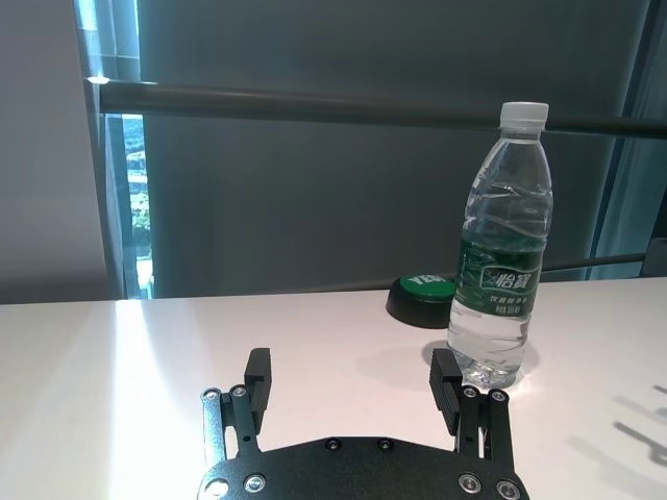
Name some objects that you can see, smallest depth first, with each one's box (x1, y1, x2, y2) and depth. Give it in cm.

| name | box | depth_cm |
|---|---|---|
| clear plastic water bottle | [448, 102, 552, 388] | 29.2 |
| green and black button | [387, 275, 455, 328] | 43.1 |

